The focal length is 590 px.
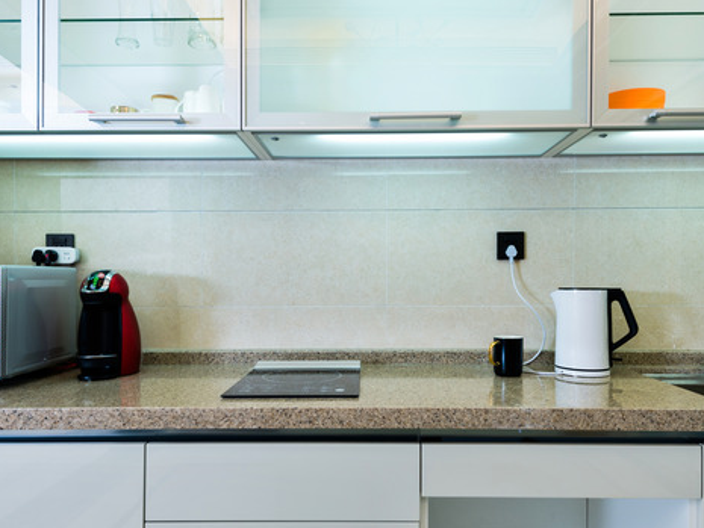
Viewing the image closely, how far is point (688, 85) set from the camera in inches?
61.6

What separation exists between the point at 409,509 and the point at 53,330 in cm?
108

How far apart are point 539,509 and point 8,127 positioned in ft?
5.92

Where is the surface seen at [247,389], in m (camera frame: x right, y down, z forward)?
(-0.24, 0.29, 1.34)

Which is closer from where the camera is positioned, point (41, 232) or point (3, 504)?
point (3, 504)

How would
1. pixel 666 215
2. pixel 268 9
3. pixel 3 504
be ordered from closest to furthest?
pixel 3 504
pixel 268 9
pixel 666 215

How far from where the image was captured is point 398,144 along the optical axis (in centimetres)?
168

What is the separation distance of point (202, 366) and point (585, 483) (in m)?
1.15

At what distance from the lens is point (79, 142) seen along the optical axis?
166 centimetres

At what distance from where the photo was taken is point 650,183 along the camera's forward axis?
1837mm

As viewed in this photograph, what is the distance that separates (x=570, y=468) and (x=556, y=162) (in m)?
1.02

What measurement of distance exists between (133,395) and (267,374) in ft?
1.25

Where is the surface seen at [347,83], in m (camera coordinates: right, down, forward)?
(-0.01, -0.45, 1.55)

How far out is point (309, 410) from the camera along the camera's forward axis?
1.16 meters

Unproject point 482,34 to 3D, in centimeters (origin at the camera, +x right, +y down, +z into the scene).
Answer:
(33, -58, 157)

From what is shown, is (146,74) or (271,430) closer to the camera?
(271,430)

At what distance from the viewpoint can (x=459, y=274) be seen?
72.6 inches

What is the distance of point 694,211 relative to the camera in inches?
71.9

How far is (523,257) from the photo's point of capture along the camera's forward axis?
1.84 meters

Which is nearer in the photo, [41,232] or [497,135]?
[497,135]

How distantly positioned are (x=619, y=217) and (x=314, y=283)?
0.96m

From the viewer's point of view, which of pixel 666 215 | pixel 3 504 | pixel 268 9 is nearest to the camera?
pixel 3 504

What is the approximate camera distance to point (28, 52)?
1.53 m
